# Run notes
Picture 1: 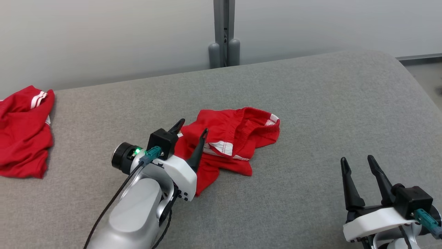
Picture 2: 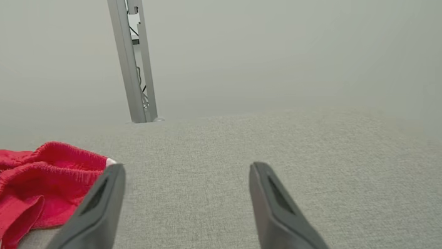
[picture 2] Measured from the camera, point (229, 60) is 29.1 inches away.
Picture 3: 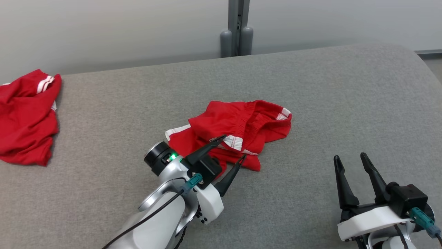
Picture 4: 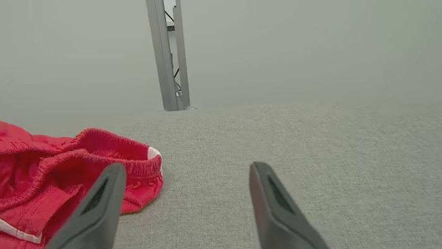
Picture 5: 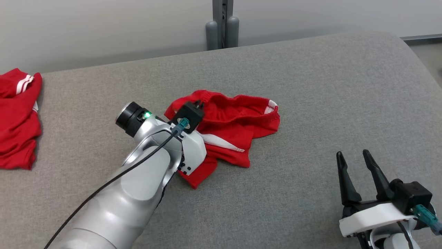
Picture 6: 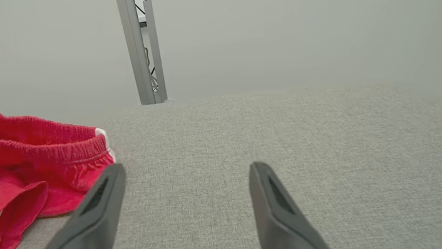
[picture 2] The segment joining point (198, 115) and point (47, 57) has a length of 14.9 inches.
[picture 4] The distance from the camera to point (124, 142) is 11.0 inches.
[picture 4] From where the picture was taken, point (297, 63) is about 28.8 inches away.
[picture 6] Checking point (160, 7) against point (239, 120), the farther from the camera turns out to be point (160, 7).
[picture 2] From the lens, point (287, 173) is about 12.7 inches away.
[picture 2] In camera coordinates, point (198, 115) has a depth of 31.1 inches.
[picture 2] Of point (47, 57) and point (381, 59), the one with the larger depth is point (381, 59).
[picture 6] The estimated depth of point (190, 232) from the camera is 8.5 inches.
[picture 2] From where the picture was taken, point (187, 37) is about 27.7 inches away.
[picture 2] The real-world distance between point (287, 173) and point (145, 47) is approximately 19.7 inches.
